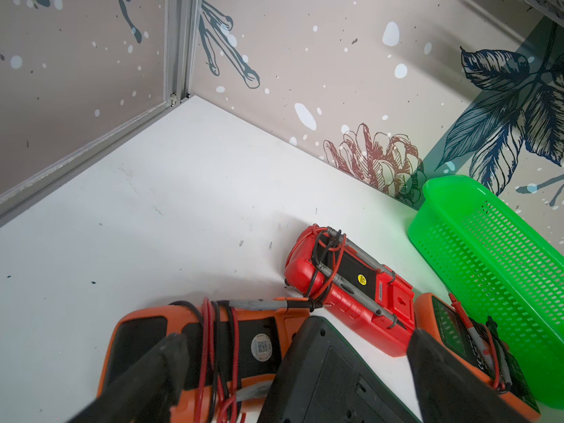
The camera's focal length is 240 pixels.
Prompt: What's the depth of the surface at <371, 86> in this frame?
(A) 0.175 metres
(B) 0.282 metres
(C) 0.454 metres
(D) 0.109 metres
Response: C

Prompt: From this vantage point, how far off is the surface at <390, 195>?
(A) 1.252 metres
(B) 2.729 metres
(C) 0.575 metres
(D) 5.948 metres
Response: C

Prompt: If I'm looking through this camera, how far away is the surface at <357, 347>?
(A) 0.197 metres
(B) 0.279 metres
Response: B

Prompt: From the camera, how far is the surface at <252, 365>?
(A) 0.419 metres
(B) 0.195 metres
Response: B

Prompt: How far is the surface at <334, 73> from where the picture was taken?
(A) 0.454 metres
(B) 0.765 metres
(C) 1.291 metres
Response: A

Prompt: depth of the surface at <272, 148>
(A) 0.899 metres
(B) 3.270 metres
(C) 1.715 metres
(D) 0.472 metres
Response: D

Prompt: The surface at <379, 85> — depth?
(A) 0.449 metres
(B) 0.629 metres
(C) 0.321 metres
(D) 0.229 metres
Response: A

Prompt: So how far is the surface at <371, 86> from the surface at <252, 365>?
(A) 0.273 metres
(B) 0.477 metres
Response: B

